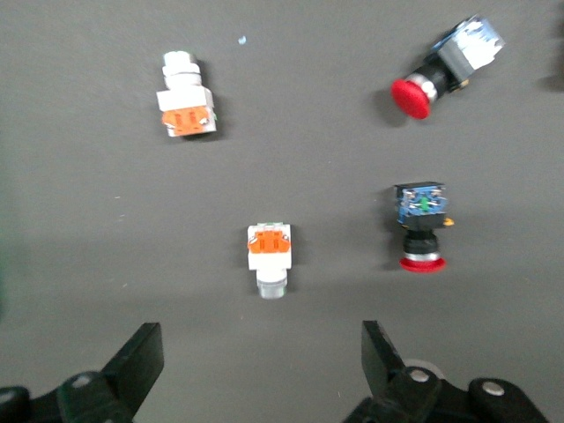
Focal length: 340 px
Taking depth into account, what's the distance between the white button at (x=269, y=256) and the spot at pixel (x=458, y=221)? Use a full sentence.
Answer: The distance of the white button at (x=269, y=256) from the spot at pixel (x=458, y=221) is about 17.7 centimeters.
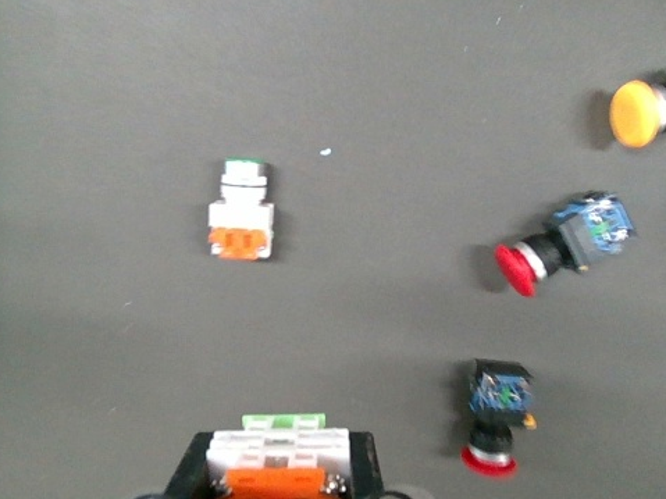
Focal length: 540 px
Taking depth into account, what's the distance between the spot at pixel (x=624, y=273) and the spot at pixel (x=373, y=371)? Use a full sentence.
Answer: The distance of the spot at pixel (x=624, y=273) from the spot at pixel (x=373, y=371) is about 18.5 centimeters.
